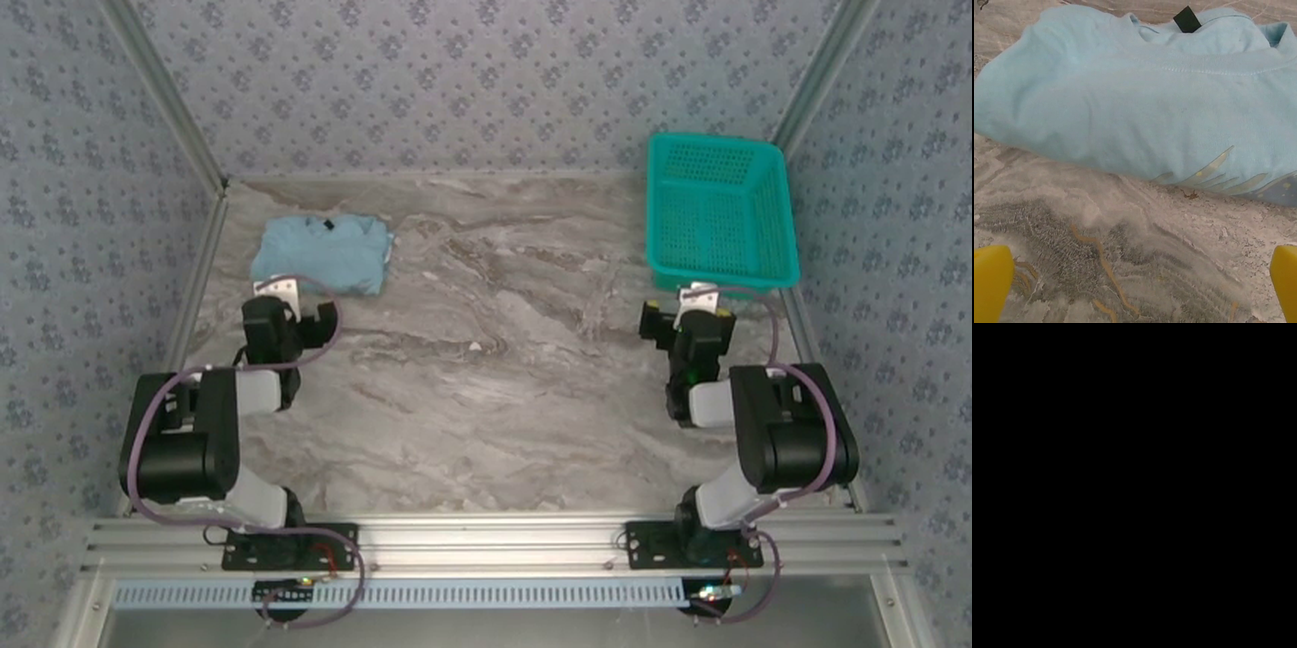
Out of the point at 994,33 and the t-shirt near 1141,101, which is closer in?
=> the t-shirt near 1141,101
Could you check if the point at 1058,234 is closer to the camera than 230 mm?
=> yes
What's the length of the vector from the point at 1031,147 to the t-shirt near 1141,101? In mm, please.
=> 75 mm
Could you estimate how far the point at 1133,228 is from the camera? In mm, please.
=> 160 mm
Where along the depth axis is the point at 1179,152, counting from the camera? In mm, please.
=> 154 mm
